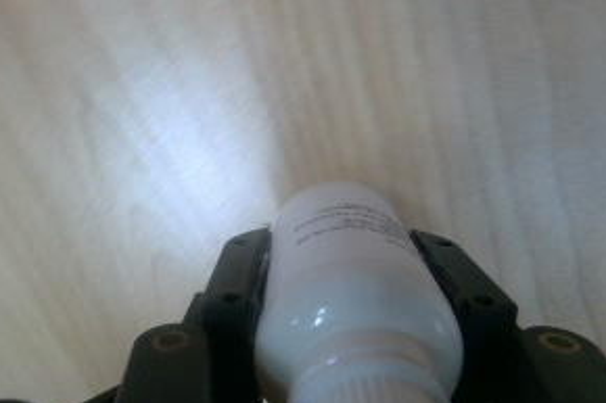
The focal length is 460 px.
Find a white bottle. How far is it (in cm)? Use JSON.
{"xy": [358, 339], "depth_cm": 6.5}
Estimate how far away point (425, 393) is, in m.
0.061
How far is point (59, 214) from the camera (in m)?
0.132
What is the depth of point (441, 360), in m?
0.071
